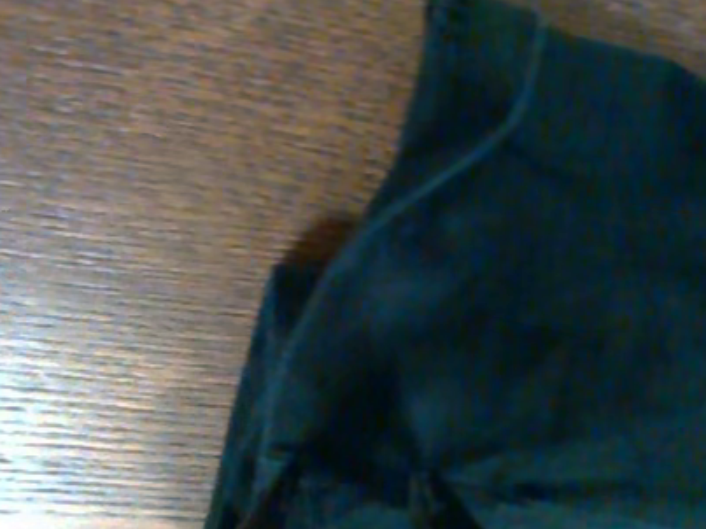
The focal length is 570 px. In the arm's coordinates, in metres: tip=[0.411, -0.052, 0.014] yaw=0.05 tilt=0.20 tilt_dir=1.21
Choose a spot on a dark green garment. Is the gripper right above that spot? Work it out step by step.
Dark green garment: pixel (601, 338)
Where the gripper would land: (351, 433)
Gap right in the image ≈ 0.051 m
Gap up in the image ≈ 0.018 m
Image right, in the arm's axes = (cos(yaw), sin(yaw)) = (cos(0.05), sin(0.05)) = (0.999, 0.050)
Image up, in the arm's axes = (-sin(yaw), cos(yaw)) = (-0.050, 0.999)
Move = gap right × image right + gap up × image up = 0.051 × (0.999, 0.050) + 0.018 × (-0.050, 0.999) = (0.050, 0.021) m
Goal = tip + move = (0.411, -0.052) + (0.050, 0.021) = (0.461, -0.031) m
Length of the move = √(0.050² + 0.021²) = 0.054 m
Lined up (within 0.02 m)? 0.054 ≥ 0.02, so no
